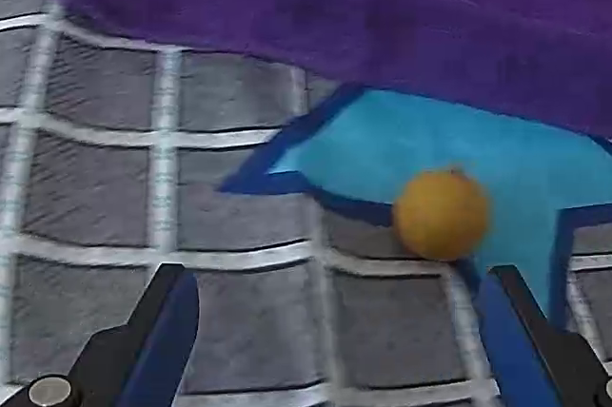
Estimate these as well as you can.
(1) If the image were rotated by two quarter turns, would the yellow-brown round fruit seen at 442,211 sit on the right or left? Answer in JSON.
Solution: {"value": "left"}
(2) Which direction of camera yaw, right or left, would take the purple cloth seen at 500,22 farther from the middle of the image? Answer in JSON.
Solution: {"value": "left"}
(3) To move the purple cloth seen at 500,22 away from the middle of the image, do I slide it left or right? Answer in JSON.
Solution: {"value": "right"}
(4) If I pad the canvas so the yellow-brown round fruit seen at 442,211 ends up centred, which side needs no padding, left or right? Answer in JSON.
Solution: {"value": "left"}
